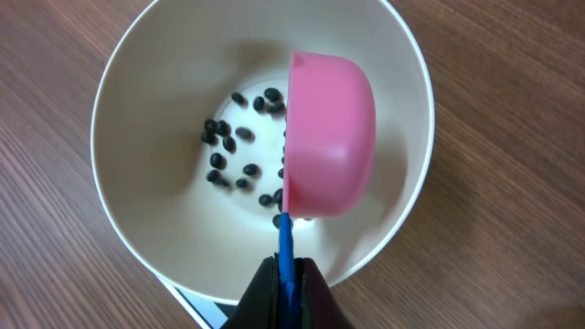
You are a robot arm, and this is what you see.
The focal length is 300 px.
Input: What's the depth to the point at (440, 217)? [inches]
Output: Somewhere near 8.2 in.
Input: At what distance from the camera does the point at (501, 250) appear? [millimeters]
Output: Depth: 198 mm.
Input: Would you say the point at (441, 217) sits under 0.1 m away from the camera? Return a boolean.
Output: false
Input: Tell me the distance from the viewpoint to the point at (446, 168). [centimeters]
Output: Estimated at 21.1 cm.
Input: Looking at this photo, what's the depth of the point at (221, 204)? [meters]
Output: The camera is 0.199 m from the point at (221, 204).
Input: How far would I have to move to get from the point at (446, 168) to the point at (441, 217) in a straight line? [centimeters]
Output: roughly 3.5 cm
